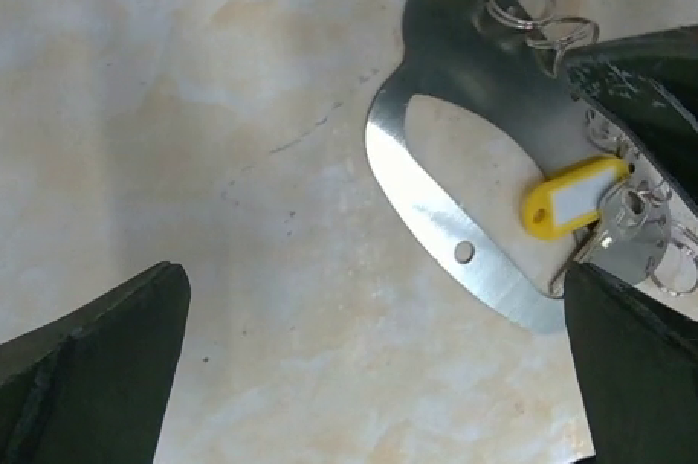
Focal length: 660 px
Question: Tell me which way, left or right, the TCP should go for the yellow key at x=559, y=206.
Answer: Right.

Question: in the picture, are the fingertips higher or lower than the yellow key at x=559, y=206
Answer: Lower.

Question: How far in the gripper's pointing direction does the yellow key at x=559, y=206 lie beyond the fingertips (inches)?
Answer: Around 2.7 in.

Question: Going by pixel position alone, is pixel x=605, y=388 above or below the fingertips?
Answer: Below.

